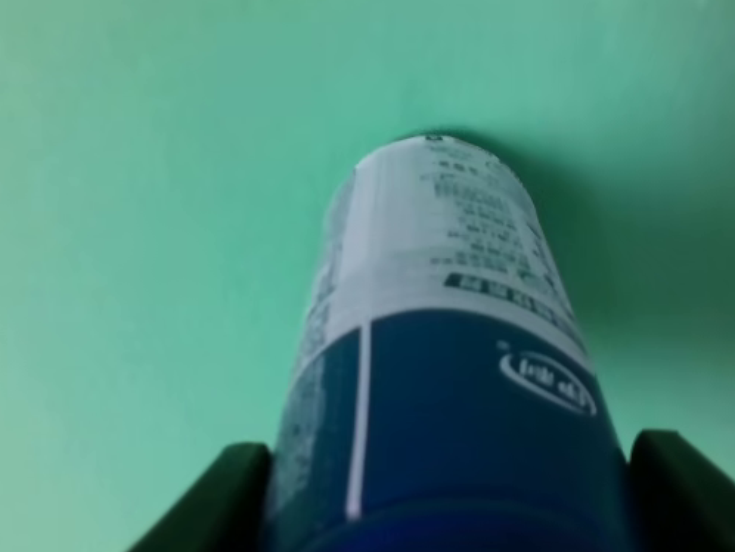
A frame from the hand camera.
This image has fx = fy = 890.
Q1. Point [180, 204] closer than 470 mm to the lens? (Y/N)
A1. Y

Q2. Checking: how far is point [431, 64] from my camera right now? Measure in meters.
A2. 0.216 m or so.

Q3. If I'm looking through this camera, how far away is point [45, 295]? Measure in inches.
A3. Around 9.5 in.

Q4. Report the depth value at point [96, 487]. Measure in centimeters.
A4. 26.2 cm from the camera.

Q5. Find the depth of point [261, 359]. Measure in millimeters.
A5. I'd say 246 mm.

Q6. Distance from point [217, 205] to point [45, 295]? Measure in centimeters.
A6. 5.3 cm or so.

